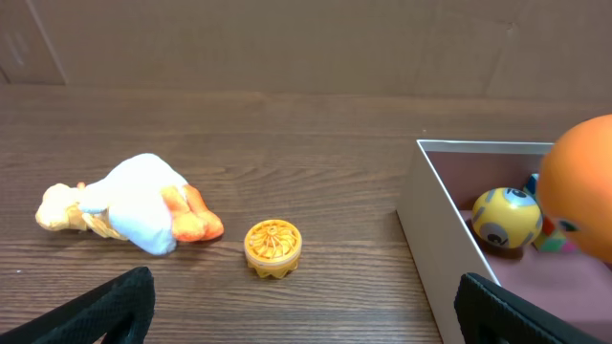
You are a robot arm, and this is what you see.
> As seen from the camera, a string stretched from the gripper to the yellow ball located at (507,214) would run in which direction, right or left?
Right.
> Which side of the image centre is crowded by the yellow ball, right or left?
Right.
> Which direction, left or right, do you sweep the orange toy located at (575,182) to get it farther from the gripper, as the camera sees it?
Right.
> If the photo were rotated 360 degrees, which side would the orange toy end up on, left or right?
Right.
